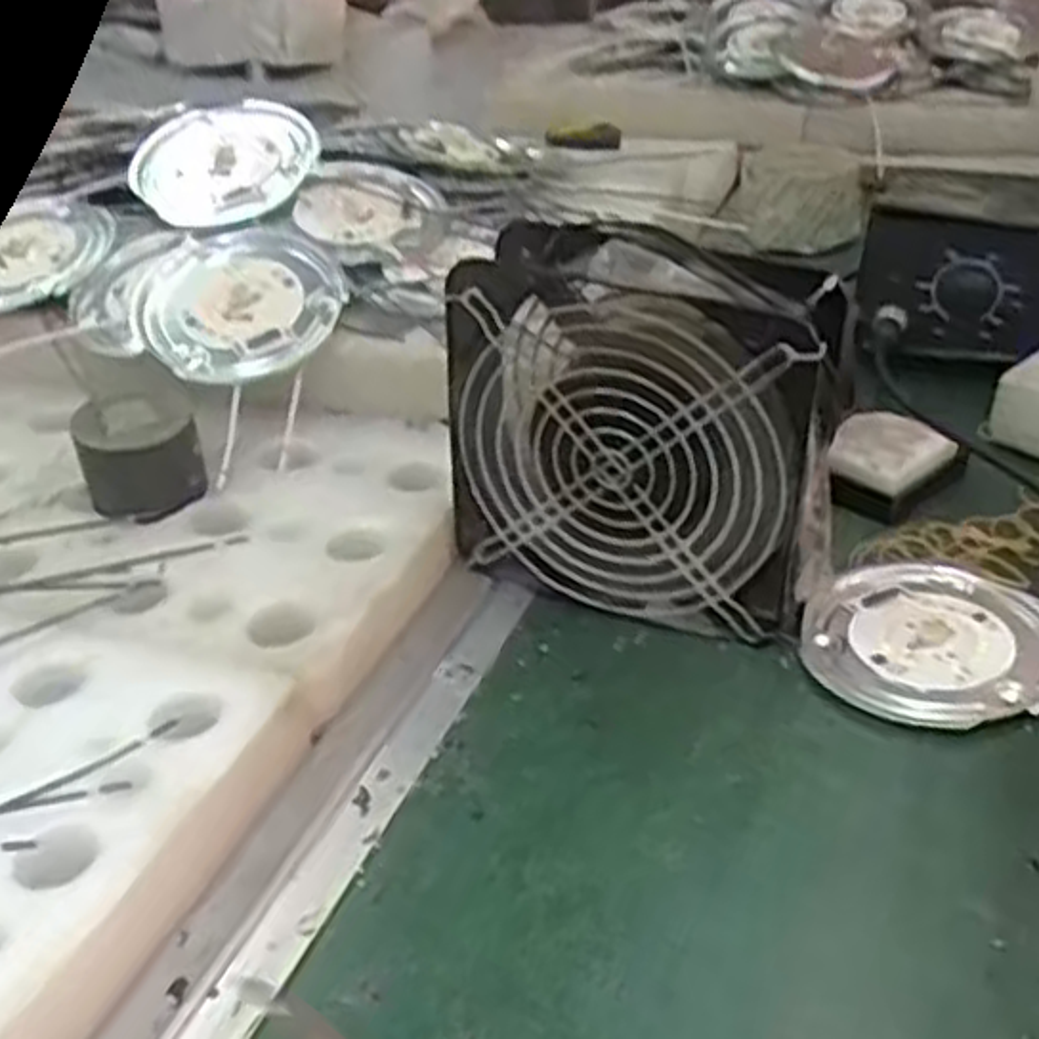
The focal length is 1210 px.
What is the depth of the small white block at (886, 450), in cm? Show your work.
Edges: (839, 424), (943, 469)
Real span ≈ 5.6 cm
Span in the image = sqrt((943 - 839)^2 + (469 - 424)^2) = 113 px
Distance = focal length * real span / span in the image = 1210 * 5.6 / 113 = 60.0 cm
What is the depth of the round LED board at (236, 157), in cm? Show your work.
Edges: (126, 182), (320, 148)
Real span ≈ 11.4 cm
Span in the image = sqrt((320 - 126)^2 + (182 - 148)^2) = 197 px
Distance = focal length * real span / span in the image = 1210 * 11.4 / 197 = 70.0 cm
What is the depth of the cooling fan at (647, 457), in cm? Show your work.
Edges: (642, 224), (642, 620)
Real span ≈ 16.4 cm
Span in the image = 620 - 224 = 396 px
Distance = focal length * real span / span in the image = 1210 * 16.4 / 396 = 50.1 cm
